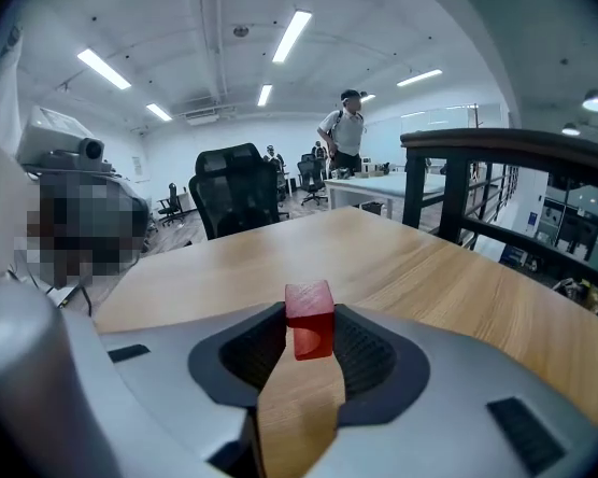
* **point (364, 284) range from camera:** 246 mm
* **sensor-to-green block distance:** no green block visible
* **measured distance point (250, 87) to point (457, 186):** 5543 mm
